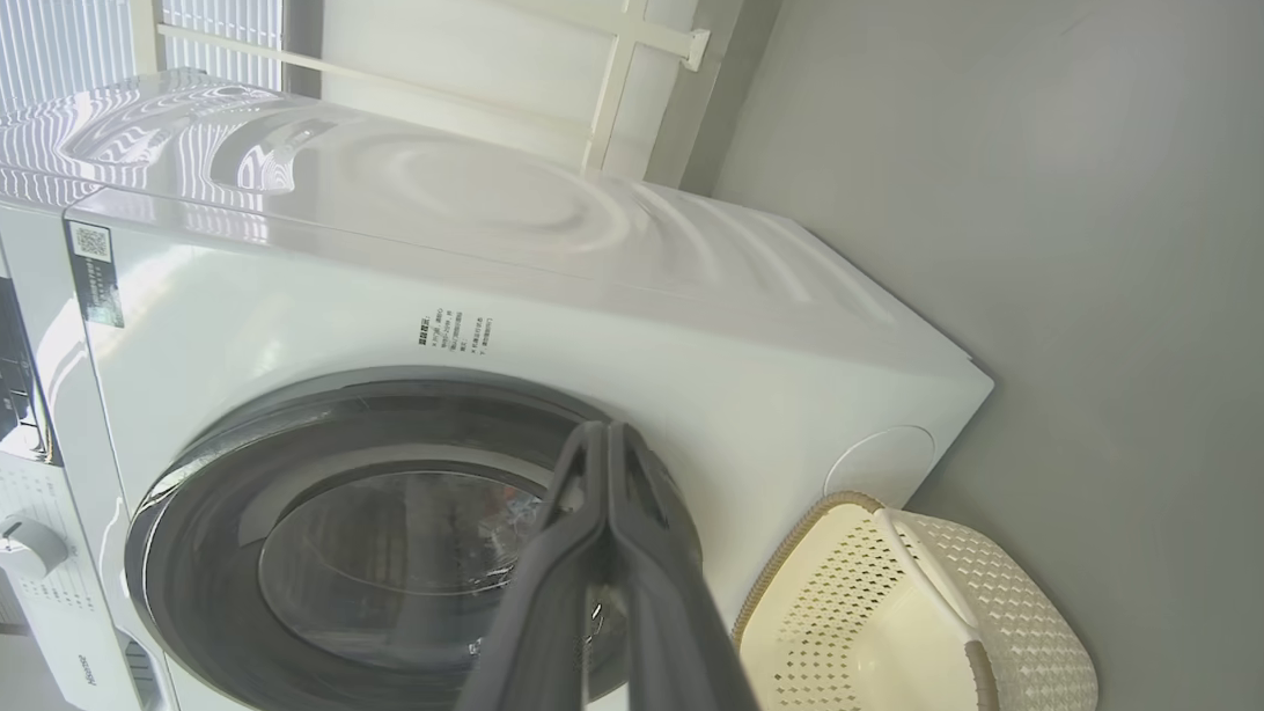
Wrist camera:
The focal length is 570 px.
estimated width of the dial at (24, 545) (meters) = 0.053
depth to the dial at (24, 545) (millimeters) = 427
